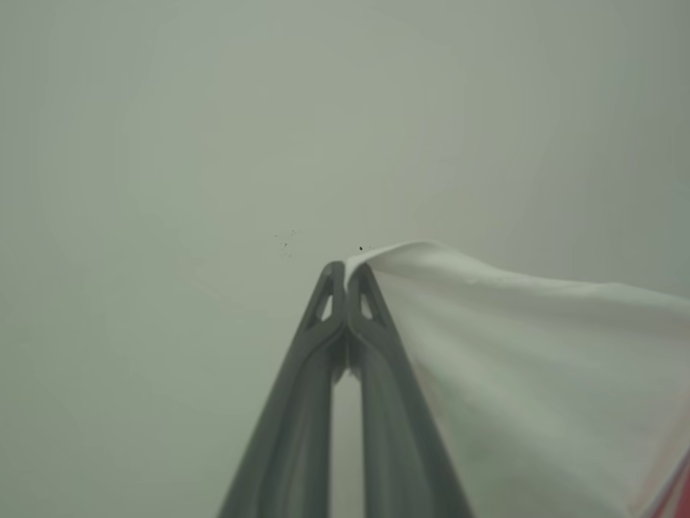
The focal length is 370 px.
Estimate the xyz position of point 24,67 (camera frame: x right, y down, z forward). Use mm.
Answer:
(-366, -219, 406)

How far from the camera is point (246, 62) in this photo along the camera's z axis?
0.42 metres

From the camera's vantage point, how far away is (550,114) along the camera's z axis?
0.43 meters

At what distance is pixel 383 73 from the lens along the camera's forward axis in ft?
1.40

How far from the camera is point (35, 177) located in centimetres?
41.5

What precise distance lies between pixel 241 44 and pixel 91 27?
172 mm

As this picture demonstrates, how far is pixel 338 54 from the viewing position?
1.396 feet

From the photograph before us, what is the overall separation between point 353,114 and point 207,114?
0.558 feet

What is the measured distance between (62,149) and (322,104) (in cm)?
30.2

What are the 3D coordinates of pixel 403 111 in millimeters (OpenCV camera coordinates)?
(72, -178, 428)

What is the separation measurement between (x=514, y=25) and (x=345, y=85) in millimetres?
220

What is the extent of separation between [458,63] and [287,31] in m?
0.21

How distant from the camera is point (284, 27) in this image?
42.6 cm

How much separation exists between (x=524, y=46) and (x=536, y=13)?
0.04 meters

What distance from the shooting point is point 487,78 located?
42.3cm

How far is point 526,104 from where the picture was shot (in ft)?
1.39

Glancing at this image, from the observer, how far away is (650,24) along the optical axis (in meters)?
0.40

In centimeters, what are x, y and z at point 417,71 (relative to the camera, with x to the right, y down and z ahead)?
(8.9, -22.7, 42.5)
